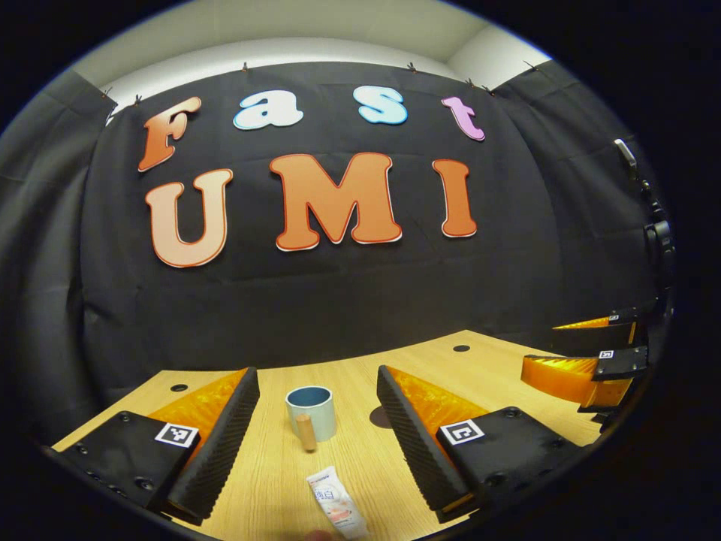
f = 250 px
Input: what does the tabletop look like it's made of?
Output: It looks like light wood or a wood-effect laminate.
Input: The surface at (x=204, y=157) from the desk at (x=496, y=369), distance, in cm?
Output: 115.7
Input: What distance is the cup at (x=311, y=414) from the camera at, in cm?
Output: 29.3
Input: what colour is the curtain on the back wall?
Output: Black
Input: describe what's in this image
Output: A fisheye view over a light wood table with a mug and a white tube between two black and orange gripper fingers, facing a black curtain with the letters "Fast UMI" on it.
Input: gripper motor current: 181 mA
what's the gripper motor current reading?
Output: 181 mA
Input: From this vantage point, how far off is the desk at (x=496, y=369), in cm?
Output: 49.7
